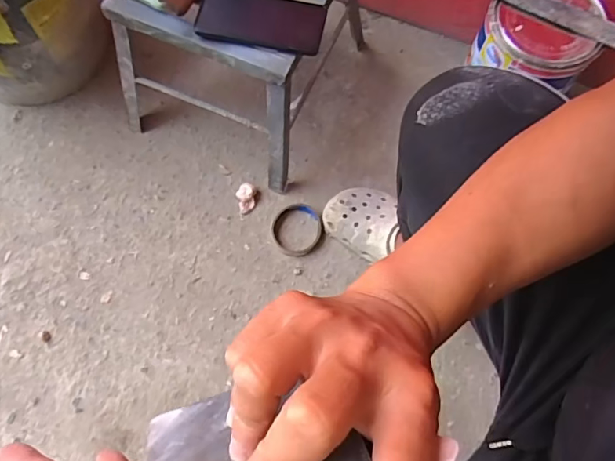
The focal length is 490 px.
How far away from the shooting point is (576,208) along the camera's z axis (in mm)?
280

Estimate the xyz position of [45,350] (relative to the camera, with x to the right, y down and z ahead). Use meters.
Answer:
(-0.400, 0.184, 0.739)

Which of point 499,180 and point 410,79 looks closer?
point 499,180

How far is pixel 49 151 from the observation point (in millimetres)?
837

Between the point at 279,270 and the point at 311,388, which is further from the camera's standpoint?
the point at 279,270

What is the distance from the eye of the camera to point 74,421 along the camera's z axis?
71.2 centimetres

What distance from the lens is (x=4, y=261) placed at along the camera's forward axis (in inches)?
30.48

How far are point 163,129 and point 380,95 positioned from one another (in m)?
0.398

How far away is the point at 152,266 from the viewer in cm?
78.5

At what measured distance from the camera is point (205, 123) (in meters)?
0.867

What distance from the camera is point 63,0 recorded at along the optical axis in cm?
73.5

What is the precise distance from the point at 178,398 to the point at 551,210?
615 millimetres

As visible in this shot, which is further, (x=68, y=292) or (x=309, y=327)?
(x=68, y=292)

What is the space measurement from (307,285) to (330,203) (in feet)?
0.449

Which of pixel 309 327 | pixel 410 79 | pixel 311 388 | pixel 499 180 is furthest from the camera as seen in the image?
pixel 410 79

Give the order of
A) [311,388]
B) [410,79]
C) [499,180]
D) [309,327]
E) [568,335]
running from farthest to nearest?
[410,79]
[568,335]
[499,180]
[309,327]
[311,388]

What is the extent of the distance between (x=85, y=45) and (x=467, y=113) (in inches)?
28.14

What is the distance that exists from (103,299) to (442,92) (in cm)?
61.3

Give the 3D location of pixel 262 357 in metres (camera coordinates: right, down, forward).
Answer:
(-0.017, 0.047, 0.181)

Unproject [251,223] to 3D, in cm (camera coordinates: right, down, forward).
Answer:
(-9.3, -1.1, 81.2)

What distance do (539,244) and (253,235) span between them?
56.7 centimetres

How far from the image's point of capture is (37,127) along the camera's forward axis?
84.7 cm

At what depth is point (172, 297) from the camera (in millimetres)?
767
